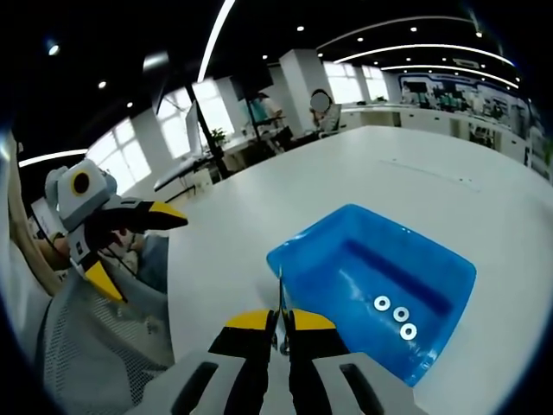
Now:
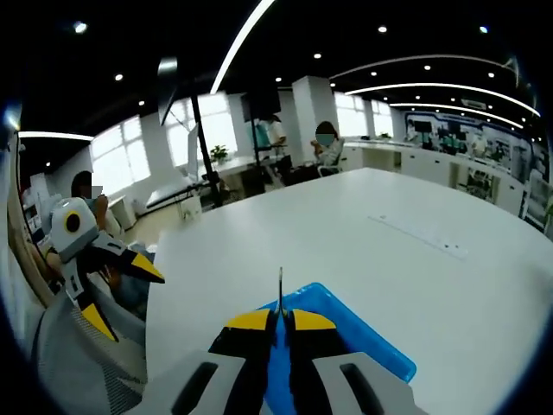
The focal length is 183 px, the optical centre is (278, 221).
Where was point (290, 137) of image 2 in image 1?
[286, 109]
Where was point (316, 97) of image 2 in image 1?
[306, 68]
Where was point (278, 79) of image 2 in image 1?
[265, 57]
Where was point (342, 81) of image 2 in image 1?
[329, 50]
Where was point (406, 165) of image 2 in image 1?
[406, 124]
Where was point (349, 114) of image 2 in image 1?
[341, 82]
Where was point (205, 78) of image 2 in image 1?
[192, 66]
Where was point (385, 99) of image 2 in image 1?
[376, 64]
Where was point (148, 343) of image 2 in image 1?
[170, 315]
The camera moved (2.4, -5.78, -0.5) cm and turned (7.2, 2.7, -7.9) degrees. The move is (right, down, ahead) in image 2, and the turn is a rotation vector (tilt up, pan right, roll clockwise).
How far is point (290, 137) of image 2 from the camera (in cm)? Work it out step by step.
In image 1: (286, 109)
Lens distortion: too large to triangulate
Estimated depth: about 433.4 cm
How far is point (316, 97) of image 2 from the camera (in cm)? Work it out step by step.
In image 1: (306, 68)
Lens distortion: too large to triangulate
Estimated depth: about 335.2 cm
